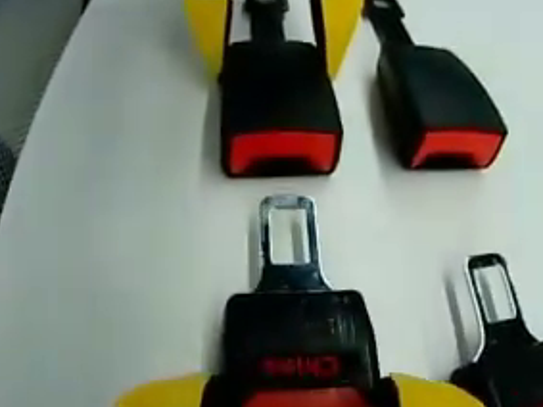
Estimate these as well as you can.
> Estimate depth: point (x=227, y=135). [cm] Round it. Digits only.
16
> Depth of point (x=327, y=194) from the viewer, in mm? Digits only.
182
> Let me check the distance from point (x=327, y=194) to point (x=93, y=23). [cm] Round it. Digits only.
20
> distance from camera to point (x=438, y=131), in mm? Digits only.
168
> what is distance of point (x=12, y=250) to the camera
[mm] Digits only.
157
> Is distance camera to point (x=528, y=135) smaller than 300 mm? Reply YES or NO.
YES
